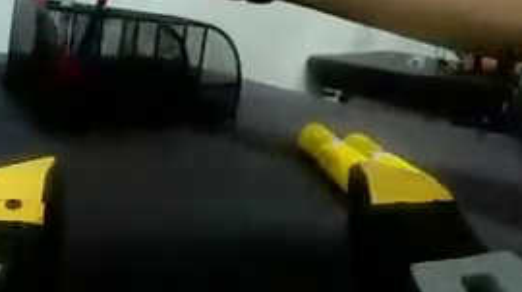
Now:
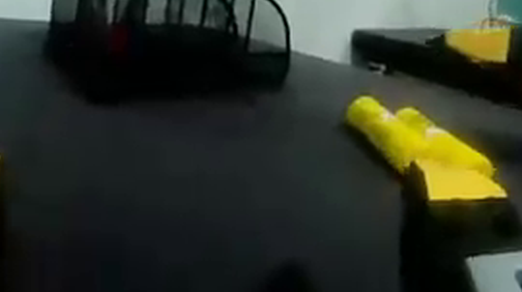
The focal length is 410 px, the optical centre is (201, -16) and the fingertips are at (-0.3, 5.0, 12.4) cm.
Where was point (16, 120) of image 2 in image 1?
out of view
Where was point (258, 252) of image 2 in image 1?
[228, 264]
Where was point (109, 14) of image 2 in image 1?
[65, 47]
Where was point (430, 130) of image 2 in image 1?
[377, 154]
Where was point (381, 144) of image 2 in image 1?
[331, 168]
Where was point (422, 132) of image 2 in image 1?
[369, 156]
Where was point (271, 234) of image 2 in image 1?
[237, 248]
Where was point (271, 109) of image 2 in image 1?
[225, 135]
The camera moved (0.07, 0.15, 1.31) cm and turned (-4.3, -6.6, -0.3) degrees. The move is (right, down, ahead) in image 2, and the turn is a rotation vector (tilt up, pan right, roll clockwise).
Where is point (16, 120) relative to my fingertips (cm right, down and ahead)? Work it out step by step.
In image 1: out of view, so can't triangulate
Depth ≈ 23.3 cm
Right of the camera ≈ -11.9 cm
Down from the camera ≈ 8.8 cm
From the fingertips = (right, down, depth) − fingertips = (-11.9, 8.8, 23.3) − (-0.3, 5.0, 12.4) = (-11.6, 3.8, 10.9) cm
If I closed now, would that point be between the fingertips? no
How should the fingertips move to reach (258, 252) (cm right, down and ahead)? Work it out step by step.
In image 1: (228, 264)
Lens distortion: too large to triangulate
Depth ≈ 14.8 cm
Right of the camera ≈ 2.4 cm
Down from the camera ≈ 11.6 cm
From the fingertips = (right, down, depth) − fingertips = (2.4, 11.6, 14.8) − (-0.3, 5.0, 12.4) = (2.7, 6.6, 2.4) cm
If I closed now, would that point be between the fingertips? no
